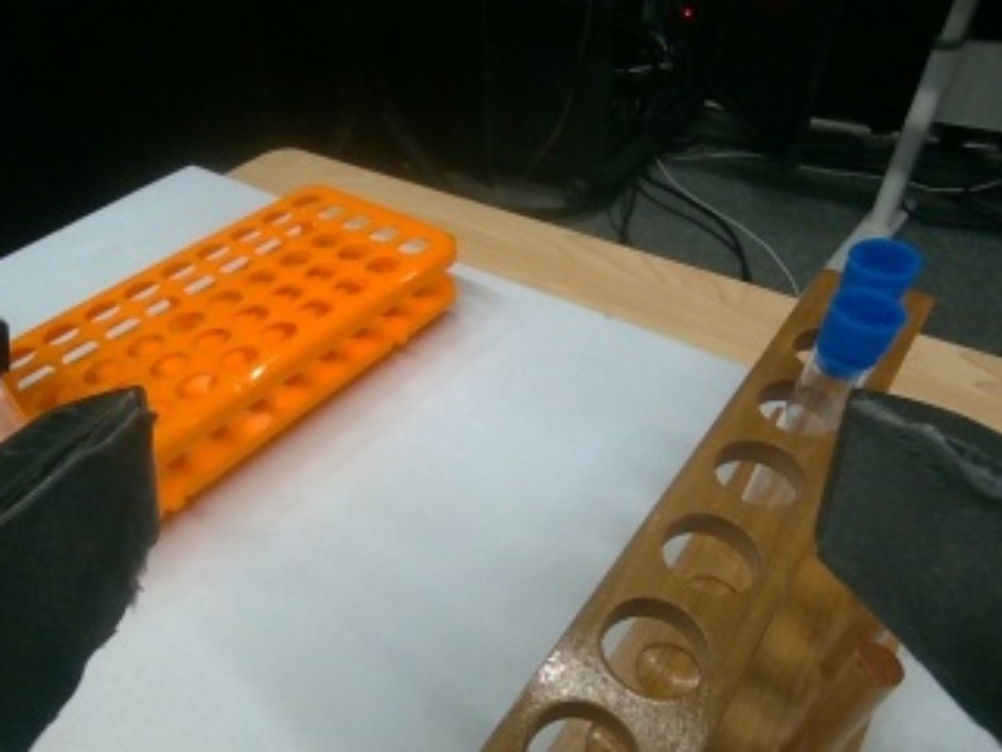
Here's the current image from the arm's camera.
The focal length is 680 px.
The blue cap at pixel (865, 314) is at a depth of 16.8 centimetres.
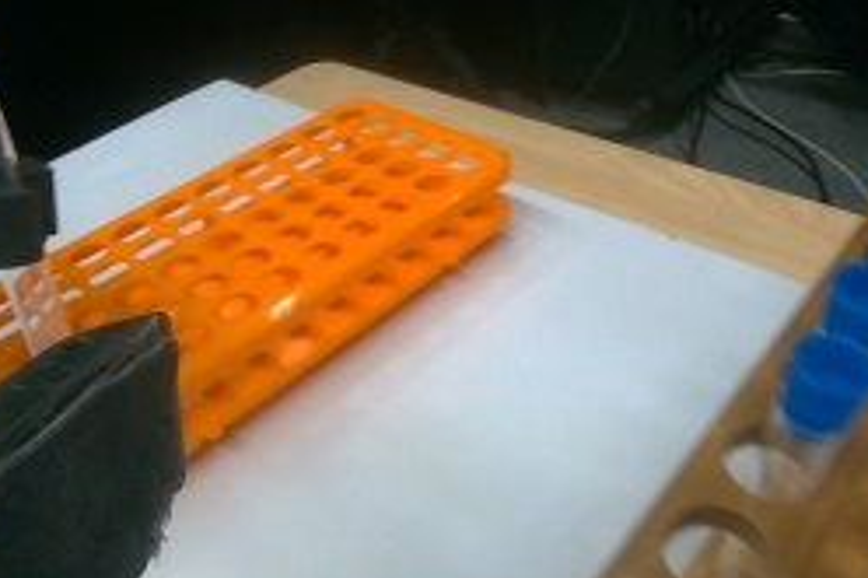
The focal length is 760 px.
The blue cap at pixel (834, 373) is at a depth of 15.4 centimetres.
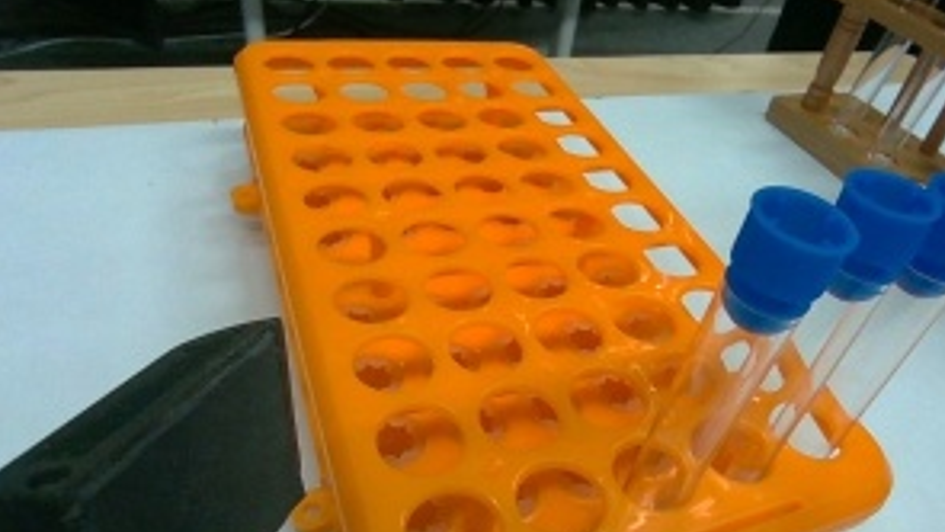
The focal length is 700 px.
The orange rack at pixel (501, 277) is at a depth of 19.0 centimetres.
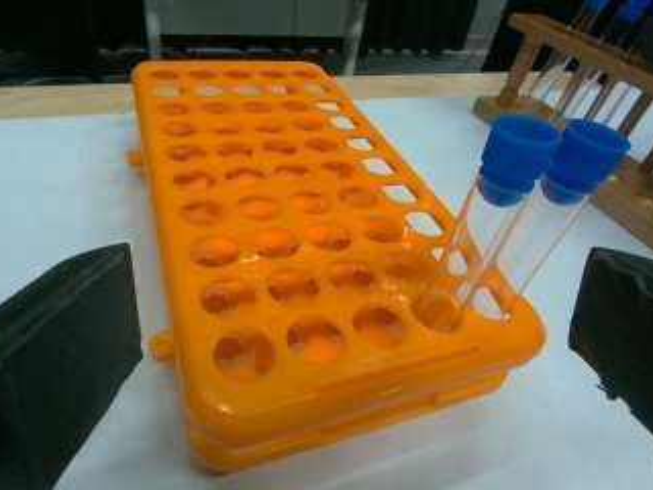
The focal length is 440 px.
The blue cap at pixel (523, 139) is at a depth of 10.5 centimetres.
